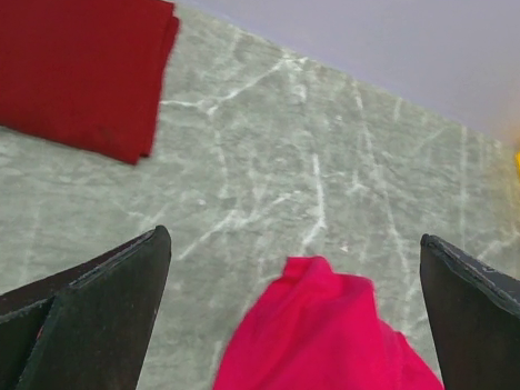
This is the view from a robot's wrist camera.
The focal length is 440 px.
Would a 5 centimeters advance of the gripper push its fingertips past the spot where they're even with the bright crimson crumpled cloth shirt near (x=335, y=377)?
yes
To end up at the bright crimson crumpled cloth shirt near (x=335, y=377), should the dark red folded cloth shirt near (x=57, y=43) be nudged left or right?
right
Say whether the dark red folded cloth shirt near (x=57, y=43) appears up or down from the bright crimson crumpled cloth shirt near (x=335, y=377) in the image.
up
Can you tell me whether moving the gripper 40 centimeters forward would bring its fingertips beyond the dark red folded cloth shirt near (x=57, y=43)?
yes
